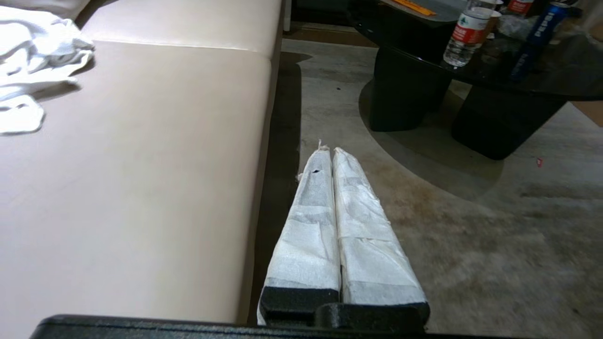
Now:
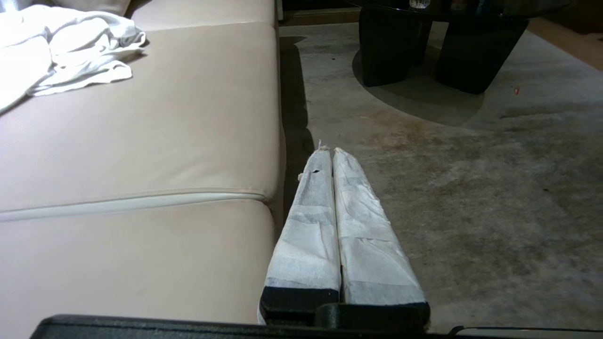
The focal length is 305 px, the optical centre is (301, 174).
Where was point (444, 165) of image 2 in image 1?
[454, 255]
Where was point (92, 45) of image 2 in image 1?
[2, 61]
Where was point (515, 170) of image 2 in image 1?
[537, 275]
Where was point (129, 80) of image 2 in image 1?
[35, 133]
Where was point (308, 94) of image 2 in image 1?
[304, 131]
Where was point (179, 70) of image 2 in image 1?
[118, 125]
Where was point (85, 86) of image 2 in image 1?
out of view
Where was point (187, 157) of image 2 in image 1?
out of view
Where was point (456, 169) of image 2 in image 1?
[468, 263]
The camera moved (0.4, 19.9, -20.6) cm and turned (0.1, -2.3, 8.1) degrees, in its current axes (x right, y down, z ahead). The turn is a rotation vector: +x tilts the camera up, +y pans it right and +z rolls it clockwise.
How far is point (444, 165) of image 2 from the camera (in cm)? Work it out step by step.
Match in image 1: (454, 255)
Lens distortion: small
Corrected for the turn = (454, 255) rotated by (-0.1, 2.3, -8.1) degrees = (480, 234)
Parallax in y = 234 - 165 = 69 px
Pixels from centre = 234 - 174 = 60 px
Depth = (focal length * move down - pixels from centre * move ahead) / parallax = (305 * 19.9 - 60 * (-20.6)) / 69 = (6069.5 - (-1236)) / 69 = 7305.5 / 69 = 105.9 cm
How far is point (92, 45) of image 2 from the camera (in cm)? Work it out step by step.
Match in image 1: (2, 61)
Lens distortion: small
Corrected for the turn = (2, 61) rotated by (-0.1, 2.3, -8.1) degrees = (13, 107)
Parallax in x = 13 - 92 = -79 px
Pixels from centre = 13 - 301 = -288 px
Depth = (focal length * move right - pixels from centre * move ahead) / parallax = (305 * 0.4 - (-288) * (-20.6)) / (-79) = (122 - 5932.8) / (-79) = -5810.8 / (-79) = 73.6 cm
